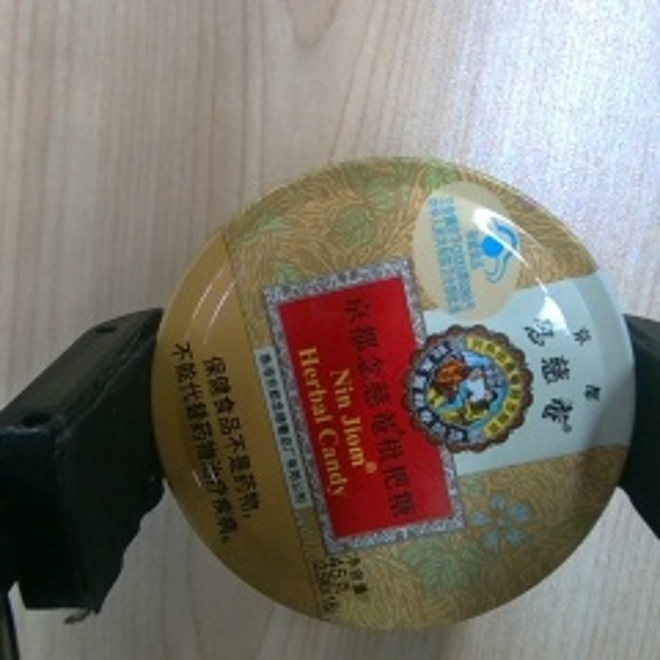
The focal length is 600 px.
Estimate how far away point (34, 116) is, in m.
0.130
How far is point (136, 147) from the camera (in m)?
0.129
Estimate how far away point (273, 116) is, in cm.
12.7
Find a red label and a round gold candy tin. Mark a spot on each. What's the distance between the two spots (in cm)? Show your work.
Red label: pixel (350, 323), depth ~ 8.3 cm
Round gold candy tin: pixel (394, 375), depth ~ 8.4 cm
Gap in the image plane ~ 1.0 cm
Depth gap = 8.4 - 8.3 = 0.1 cm
Total distance = sqrt(gap in the image plane**2 + depth gap**2) = sqrt(1.0**2 + 0.1**2) = 1.0 cm
